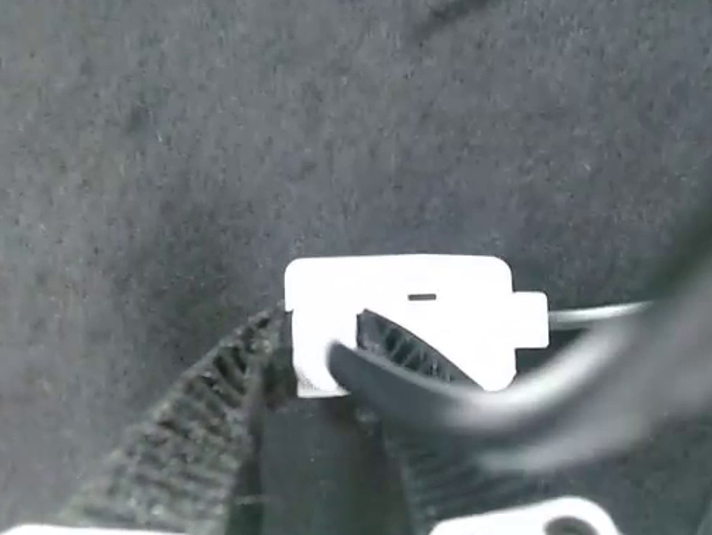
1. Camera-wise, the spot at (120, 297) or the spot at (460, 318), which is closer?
The spot at (460, 318).
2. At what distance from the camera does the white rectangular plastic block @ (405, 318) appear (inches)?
About 4.9 inches.
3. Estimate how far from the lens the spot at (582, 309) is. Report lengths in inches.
About 4.9 inches.
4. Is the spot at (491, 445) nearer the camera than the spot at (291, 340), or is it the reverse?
The spot at (491, 445).
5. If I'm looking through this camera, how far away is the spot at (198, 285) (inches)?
About 5.6 inches.
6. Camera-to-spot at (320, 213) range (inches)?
About 5.3 inches.
